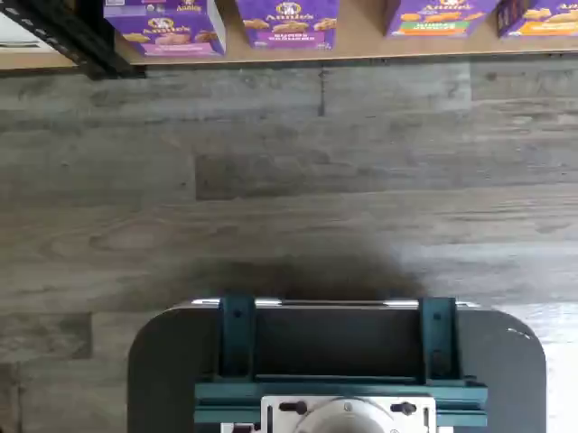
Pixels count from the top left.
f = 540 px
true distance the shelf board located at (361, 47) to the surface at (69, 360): 0.759 m
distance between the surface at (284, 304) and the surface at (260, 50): 0.462 m
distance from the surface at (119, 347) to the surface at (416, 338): 0.586 m
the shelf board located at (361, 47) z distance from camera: 0.920 m
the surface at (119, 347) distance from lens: 0.994 m
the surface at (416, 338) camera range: 0.647 m
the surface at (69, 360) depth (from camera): 0.997 m
